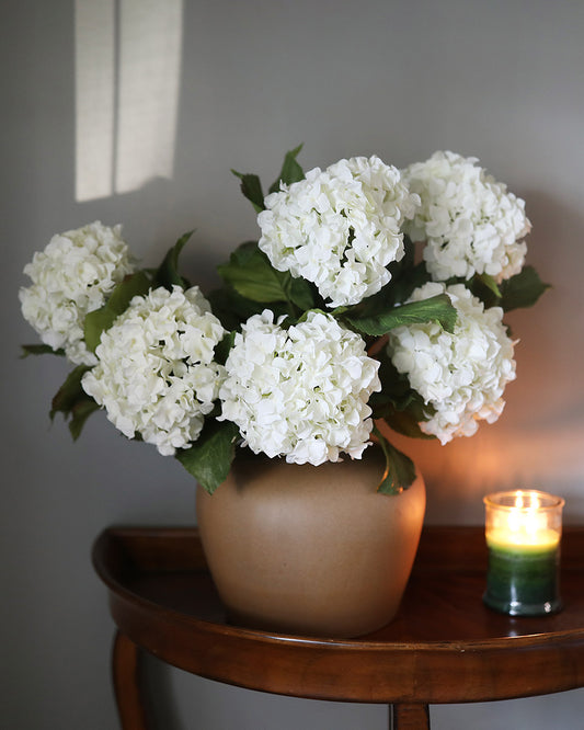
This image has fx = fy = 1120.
Planning a pinch grasp on the artificial hydrangea located at column 159, row 367: how wide is it?
a. 0.142 m b. 0.069 m
-> a.
With the gripper opened to 0.03 m, will the lit candle located at column 523, row 552 fit between the fingers?
a. No b. Yes
-> a.
Report the longest visible dimension of the bouquet of white flowers.
a. 0.986 m b. 0.472 m c. 2.058 m d. 4.298 m
-> b.
I'm curious how wide the tan ceramic vase is.
a. 0.204 m b. 0.102 m c. 0.051 m
-> a.
Need the lit candle located at column 523, row 552's length.
a. 0.129 m b. 0.232 m c. 0.072 m
-> a.
